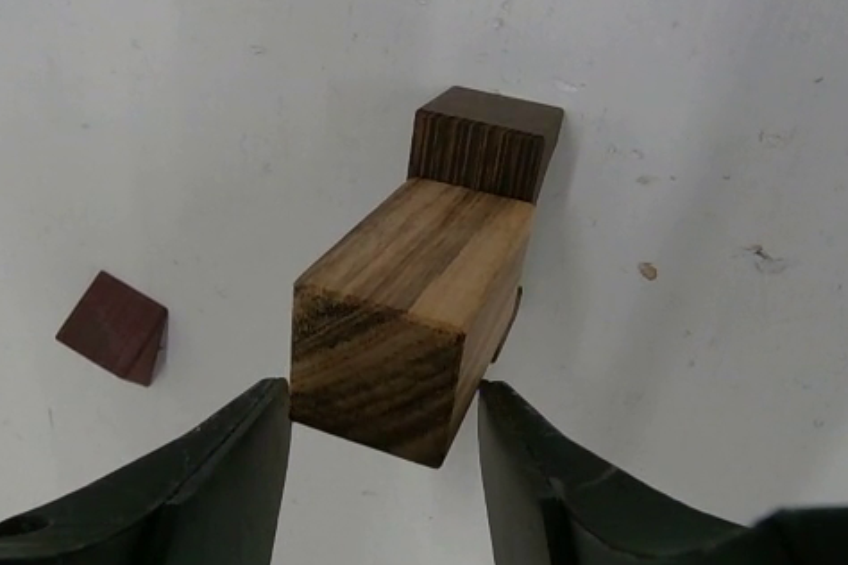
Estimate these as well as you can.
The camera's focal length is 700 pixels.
The camera is separated from the dark reddish-brown block at [117, 326] by 9.7 inches.
In this image, the depth of the dark brown block at [485, 142] is roughly 6.0 inches.
Measured across, the dark reddish-brown block at [117, 326] comes to 1.3 inches.
The width of the dark brown block at [485, 142] is 1.2 inches.
